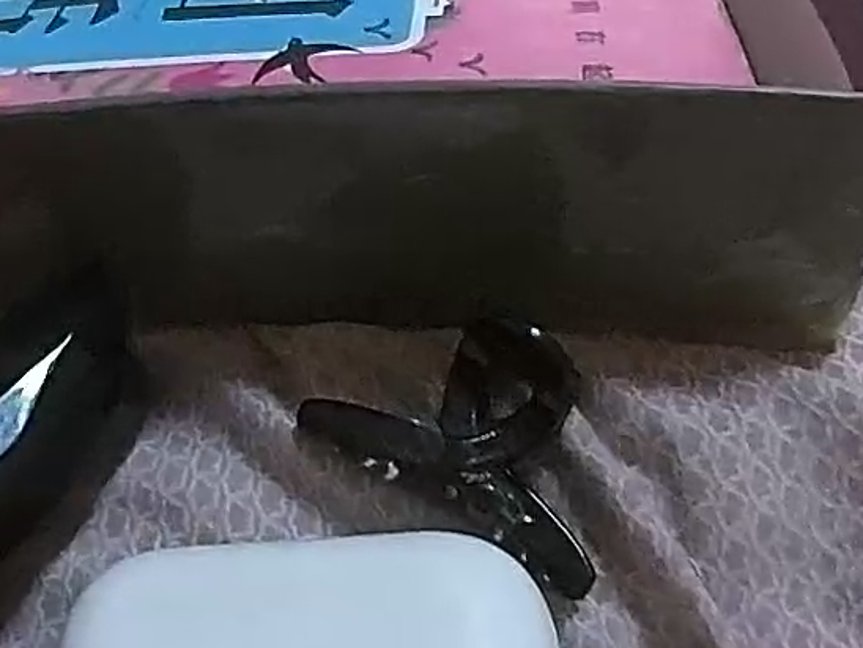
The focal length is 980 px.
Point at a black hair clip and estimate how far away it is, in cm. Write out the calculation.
Pixel: (506, 405)
Opposite edges: (444, 499), (549, 332)
Size in pixels = √((549 - 444)² + (499 - 332)²) = 197 px
Real size ≈ 2.4 cm
Depth = focal length · real size / size in pixels = 980 · 2.4 / 197 = 11.9 cm
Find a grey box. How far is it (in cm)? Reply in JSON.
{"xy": [585, 205], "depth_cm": 11.4}
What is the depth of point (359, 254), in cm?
12.4
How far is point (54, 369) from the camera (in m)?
0.117
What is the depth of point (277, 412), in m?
0.128
